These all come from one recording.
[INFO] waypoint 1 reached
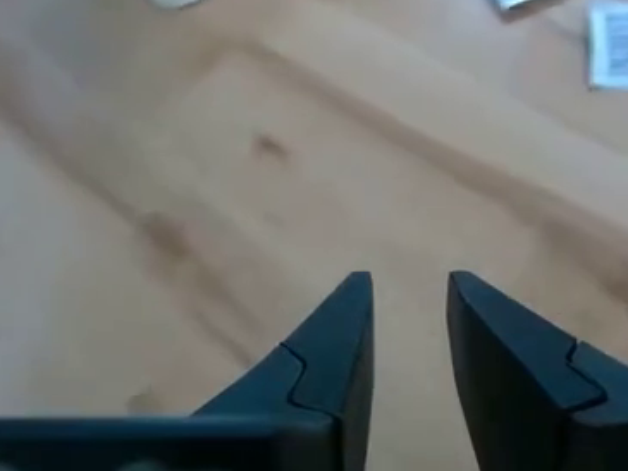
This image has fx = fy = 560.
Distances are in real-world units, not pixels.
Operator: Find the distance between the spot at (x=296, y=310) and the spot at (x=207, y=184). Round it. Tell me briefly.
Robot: Best guess: 8 centimeters.
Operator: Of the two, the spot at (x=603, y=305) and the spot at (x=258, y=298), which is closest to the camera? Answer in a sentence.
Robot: That's the spot at (x=603, y=305).
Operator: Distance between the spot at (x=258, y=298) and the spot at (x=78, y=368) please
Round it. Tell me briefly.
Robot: Somewhere around 8 centimeters.
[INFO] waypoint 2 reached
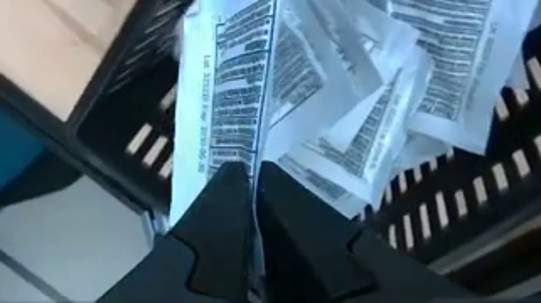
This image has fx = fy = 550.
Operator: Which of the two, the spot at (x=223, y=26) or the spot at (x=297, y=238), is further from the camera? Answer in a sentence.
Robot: The spot at (x=223, y=26) is further.
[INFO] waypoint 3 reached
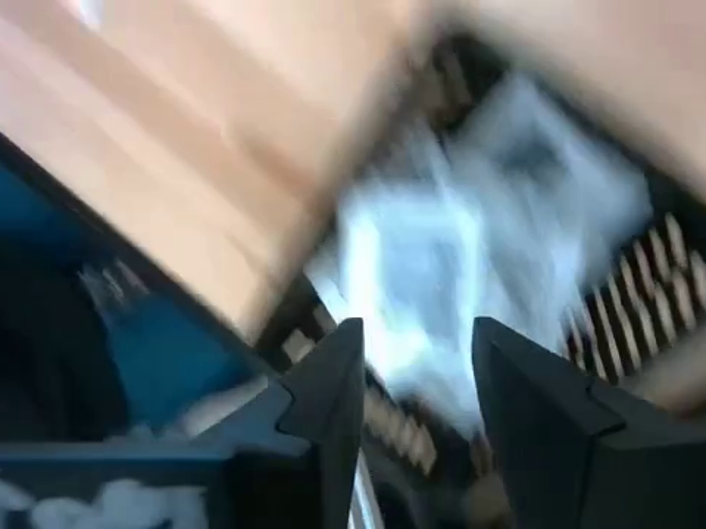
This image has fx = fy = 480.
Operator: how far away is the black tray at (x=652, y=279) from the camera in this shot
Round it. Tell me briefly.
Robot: 15 centimeters from the camera.
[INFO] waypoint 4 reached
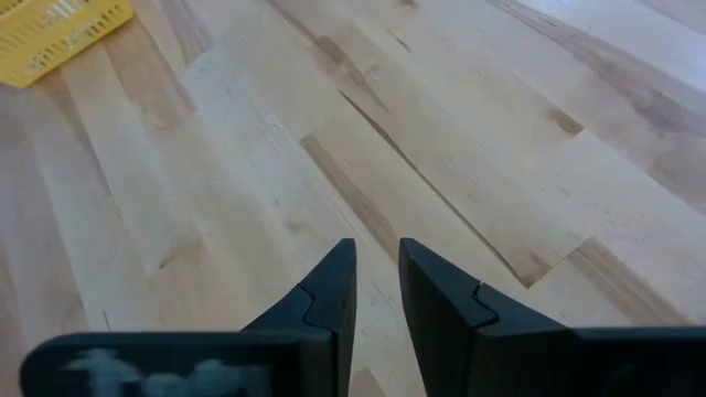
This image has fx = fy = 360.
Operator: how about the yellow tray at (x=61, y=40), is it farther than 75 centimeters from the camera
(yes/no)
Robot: no
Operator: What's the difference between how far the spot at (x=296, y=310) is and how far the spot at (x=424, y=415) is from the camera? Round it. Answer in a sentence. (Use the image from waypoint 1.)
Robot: It's 3 centimeters deeper.
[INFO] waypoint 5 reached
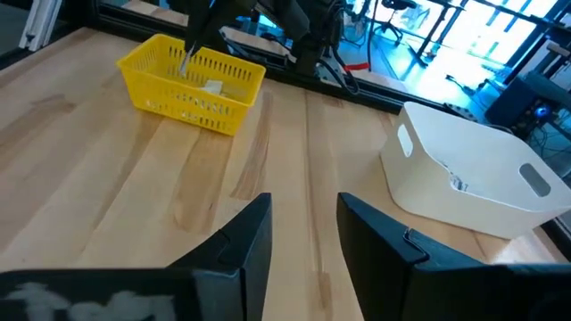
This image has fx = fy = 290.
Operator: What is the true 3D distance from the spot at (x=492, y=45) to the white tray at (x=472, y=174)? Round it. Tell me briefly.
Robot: Estimated: 444 centimeters.
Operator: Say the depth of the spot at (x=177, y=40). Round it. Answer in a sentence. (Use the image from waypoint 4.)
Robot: The camera is 31 centimeters from the spot at (x=177, y=40).
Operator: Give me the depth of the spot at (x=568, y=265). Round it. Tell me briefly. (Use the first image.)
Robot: Approximately 22 centimeters.
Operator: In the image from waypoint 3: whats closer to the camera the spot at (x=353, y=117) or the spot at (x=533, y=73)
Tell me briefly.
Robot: Closer: the spot at (x=533, y=73)
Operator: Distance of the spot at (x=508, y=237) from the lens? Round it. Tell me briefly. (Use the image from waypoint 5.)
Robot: 36 centimeters from the camera.
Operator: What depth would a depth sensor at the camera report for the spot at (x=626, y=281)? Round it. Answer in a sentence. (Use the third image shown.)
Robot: The depth is 16 centimeters.
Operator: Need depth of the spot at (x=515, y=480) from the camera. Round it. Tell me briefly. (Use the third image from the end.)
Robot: 8 centimeters from the camera.
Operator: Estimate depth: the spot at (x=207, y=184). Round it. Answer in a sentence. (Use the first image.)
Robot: The camera is 28 centimeters from the spot at (x=207, y=184).
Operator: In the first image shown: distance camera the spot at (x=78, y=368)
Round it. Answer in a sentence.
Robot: It's about 25 centimeters away.
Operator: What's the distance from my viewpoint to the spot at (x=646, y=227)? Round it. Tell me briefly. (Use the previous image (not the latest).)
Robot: 18 centimeters, roughly.
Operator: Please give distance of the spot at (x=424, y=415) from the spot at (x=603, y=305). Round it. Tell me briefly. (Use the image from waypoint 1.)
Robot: About 8 centimeters.
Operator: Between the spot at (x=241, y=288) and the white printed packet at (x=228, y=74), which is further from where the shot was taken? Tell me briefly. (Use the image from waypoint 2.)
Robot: The white printed packet at (x=228, y=74), by depth.
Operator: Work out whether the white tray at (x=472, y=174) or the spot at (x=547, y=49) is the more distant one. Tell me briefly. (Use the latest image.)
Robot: Probably the spot at (x=547, y=49).
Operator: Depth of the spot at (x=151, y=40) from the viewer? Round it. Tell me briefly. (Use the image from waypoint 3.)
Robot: Around 22 centimeters.
